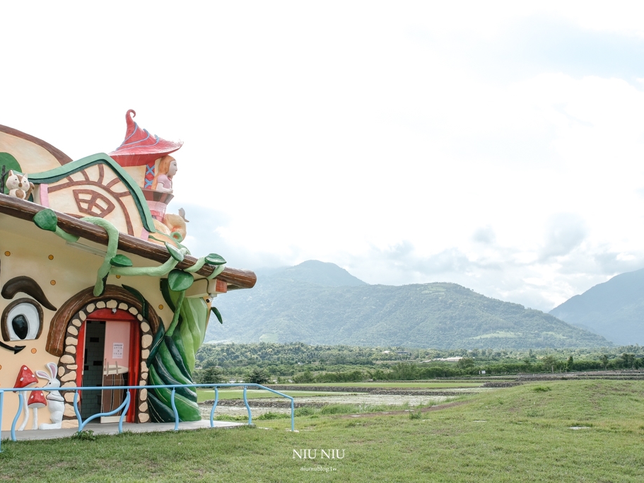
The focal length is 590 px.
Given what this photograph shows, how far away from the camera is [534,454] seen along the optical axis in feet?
34.1

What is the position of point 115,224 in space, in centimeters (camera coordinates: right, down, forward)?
(-471, -39, 1345)

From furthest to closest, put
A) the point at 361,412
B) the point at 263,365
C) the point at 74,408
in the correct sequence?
the point at 263,365
the point at 361,412
the point at 74,408

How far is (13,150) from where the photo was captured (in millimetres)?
12418

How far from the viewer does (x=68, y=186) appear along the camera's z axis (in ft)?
42.6

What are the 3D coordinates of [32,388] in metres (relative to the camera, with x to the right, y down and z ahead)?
(-4.76, 2.42, 9.68)

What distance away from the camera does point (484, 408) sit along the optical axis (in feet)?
59.1

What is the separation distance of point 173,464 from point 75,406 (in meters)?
3.37

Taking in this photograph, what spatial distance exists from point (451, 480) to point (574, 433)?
5.89 metres

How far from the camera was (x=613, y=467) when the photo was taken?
9.42 m

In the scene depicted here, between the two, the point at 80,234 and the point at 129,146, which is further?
the point at 129,146

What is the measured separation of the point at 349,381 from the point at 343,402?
22.5 metres

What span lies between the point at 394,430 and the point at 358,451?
320cm

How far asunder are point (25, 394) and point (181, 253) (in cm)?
385

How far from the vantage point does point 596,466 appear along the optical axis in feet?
31.2

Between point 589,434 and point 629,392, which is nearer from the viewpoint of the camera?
point 589,434

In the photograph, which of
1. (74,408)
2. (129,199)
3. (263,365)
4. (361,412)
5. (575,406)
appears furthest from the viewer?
(263,365)

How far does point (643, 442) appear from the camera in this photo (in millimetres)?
11706

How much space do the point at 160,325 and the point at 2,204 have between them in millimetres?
4468

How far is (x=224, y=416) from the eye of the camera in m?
20.1

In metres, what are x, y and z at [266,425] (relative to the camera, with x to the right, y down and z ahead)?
(-1.38, 4.59, 14.74)

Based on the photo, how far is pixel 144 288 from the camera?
13.1 metres
